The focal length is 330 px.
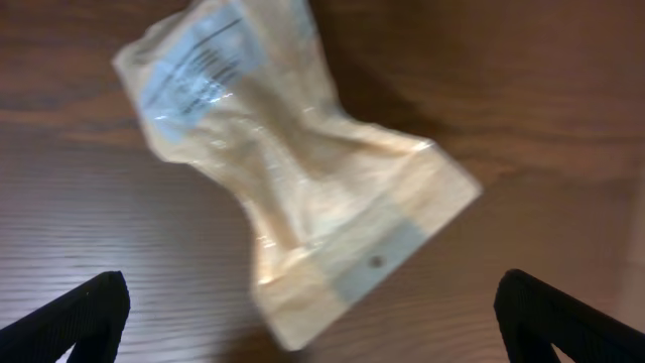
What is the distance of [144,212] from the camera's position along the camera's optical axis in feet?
0.705

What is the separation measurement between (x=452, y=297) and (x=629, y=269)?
0.205 metres

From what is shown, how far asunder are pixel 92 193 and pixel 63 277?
0.057 metres

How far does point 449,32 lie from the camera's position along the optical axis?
257 mm

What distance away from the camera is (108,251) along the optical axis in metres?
0.212

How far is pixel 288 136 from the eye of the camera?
8.94 inches

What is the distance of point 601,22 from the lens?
0.293m

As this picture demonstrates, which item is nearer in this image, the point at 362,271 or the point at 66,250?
the point at 66,250

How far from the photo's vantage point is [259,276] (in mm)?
238

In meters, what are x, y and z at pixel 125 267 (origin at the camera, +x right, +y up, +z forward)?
(-0.129, -0.058, 0.215)

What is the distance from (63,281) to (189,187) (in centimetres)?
9.8

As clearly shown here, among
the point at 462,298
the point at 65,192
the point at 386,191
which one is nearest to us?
the point at 65,192

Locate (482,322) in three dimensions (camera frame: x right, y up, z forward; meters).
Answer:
(0.147, -0.128, 0.292)

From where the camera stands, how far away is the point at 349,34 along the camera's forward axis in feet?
0.778

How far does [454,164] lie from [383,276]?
0.108m

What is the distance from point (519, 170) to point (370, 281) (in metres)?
0.165

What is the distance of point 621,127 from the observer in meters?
0.311

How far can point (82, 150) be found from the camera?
0.203m

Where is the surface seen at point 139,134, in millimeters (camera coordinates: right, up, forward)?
(-116, 29, 210)

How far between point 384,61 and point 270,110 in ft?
0.314

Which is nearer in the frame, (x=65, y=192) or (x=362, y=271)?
(x=65, y=192)

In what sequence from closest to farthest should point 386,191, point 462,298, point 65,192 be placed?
point 65,192 → point 386,191 → point 462,298

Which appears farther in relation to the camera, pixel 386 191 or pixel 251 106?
pixel 386 191
